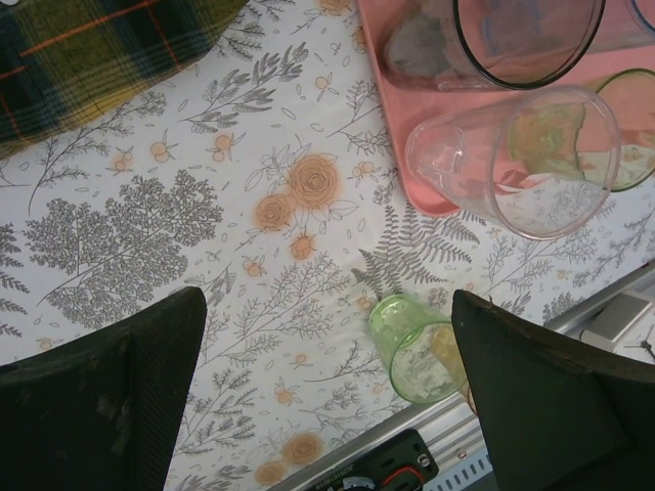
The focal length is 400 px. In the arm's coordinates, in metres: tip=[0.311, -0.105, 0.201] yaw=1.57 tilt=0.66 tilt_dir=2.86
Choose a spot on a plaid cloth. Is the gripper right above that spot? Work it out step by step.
Plaid cloth: at (76, 56)
Spot straight below the gripper: (279, 215)
Gap right in the picture: about -0.126 m
Gap up in the picture: about 0.110 m
Picture right, in the arm's axes = (cos(yaw), sin(yaw)) = (cos(1.57), sin(1.57)) = (0.001, 1.000)
Picture up, in the arm's axes = (-sin(yaw), cos(yaw)) = (-1.000, 0.001)
Move = gap right * picture right + gap up * picture up = -0.126 * (0.001, 1.000) + 0.110 * (-1.000, 0.001) = (-0.110, -0.126) m
Goal = tip + move = (0.311, -0.105) + (-0.110, -0.126) = (0.201, -0.231) m
Distance to move = sqrt((-0.110)^2 + (-0.126)^2) = 0.167 m
Lined up (within 0.02 m)? 0.167 >= 0.02, so no
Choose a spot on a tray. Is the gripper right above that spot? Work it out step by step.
Tray: at (407, 107)
Spot straight below the gripper: (279, 215)
Gap right in the picture: about 0.108 m
Gap up in the picture: about 0.086 m
Picture right, in the arm's axes = (cos(yaw), sin(yaw)) = (cos(1.57), sin(1.57)) = (0.001, 1.000)
Picture up, in the arm's axes = (-sin(yaw), cos(yaw)) = (-1.000, 0.001)
Move = gap right * picture right + gap up * picture up = 0.108 * (0.001, 1.000) + 0.086 * (-1.000, 0.001) = (-0.086, 0.108) m
Goal = tip + move = (0.311, -0.105) + (-0.086, 0.108) = (0.225, 0.003) m
Distance to move = sqrt((-0.086)^2 + 0.108^2) = 0.138 m
Lined up (within 0.02 m)? 0.138 >= 0.02, so no
